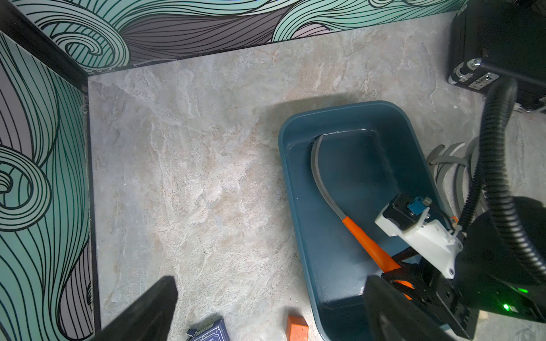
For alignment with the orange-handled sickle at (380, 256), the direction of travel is right.
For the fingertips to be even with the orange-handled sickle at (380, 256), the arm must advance fifteen centimetres.
